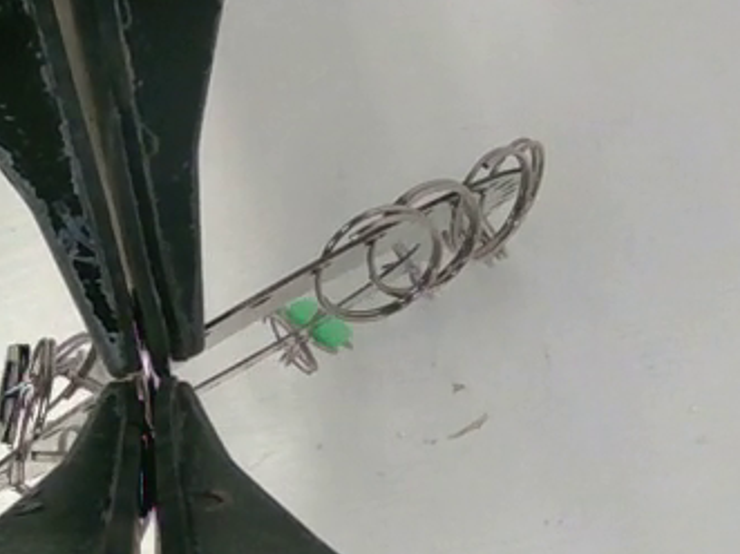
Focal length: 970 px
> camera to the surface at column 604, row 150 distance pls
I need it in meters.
0.414 meters
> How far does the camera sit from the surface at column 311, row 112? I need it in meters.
0.419 meters
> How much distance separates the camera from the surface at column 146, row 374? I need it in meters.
0.137 meters
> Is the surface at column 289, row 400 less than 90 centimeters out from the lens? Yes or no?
Yes
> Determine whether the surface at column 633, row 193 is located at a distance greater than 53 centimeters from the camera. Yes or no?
No
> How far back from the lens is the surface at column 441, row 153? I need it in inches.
16.3 inches
